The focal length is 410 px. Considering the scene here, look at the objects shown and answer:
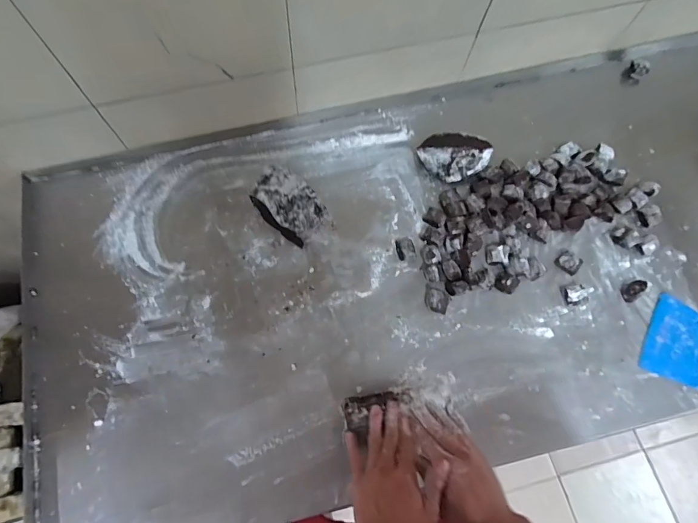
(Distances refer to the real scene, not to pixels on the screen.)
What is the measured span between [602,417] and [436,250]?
1.096 feet

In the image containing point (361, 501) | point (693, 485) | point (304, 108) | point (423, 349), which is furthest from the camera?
point (693, 485)

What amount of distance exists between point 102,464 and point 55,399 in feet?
0.39

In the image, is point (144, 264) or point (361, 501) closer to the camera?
point (361, 501)

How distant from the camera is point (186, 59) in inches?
22.59

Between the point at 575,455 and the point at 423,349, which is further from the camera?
the point at 575,455

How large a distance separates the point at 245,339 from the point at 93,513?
30.1cm

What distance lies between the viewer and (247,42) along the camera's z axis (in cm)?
63.7

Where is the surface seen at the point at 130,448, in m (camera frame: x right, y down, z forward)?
(-0.304, 0.259, 0.551)

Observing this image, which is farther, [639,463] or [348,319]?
[639,463]

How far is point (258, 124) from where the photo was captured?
0.68 m

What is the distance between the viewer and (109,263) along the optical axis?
638 mm

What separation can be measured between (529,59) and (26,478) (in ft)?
3.33

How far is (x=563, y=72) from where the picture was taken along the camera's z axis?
0.82m

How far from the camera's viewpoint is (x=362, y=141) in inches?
28.99

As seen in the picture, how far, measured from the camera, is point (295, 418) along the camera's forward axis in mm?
582

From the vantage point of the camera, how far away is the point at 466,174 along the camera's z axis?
2.305 ft

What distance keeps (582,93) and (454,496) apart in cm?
74.4

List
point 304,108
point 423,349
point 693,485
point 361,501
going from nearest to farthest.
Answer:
point 361,501, point 423,349, point 304,108, point 693,485

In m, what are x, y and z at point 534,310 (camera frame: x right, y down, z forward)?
(0.285, 0.075, 0.650)

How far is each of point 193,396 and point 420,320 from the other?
0.35 metres

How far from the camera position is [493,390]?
611mm

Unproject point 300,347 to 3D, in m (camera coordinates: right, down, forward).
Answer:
(-0.075, 0.130, 0.612)
